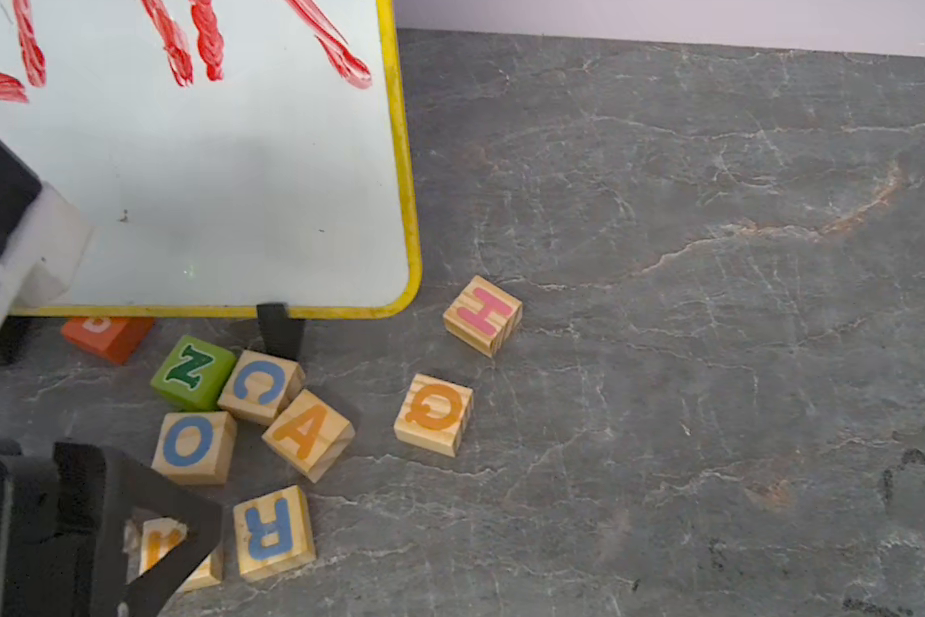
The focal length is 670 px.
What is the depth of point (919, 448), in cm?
32.6
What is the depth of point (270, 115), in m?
0.290
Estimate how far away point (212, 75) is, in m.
0.282
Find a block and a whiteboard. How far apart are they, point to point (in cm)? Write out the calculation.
Block: at (270, 521), depth: about 30.0 cm
Whiteboard: at (223, 142), depth: about 29.7 cm
Difference in the image plane: about 15.8 cm
Depth difference = 30.0 - 29.7 = 0.3 cm
Distance = sqrt(difference in the image plane^2 + depth difference^2) = sqrt(15.8^2 + 0.3^2) = 15.8 cm
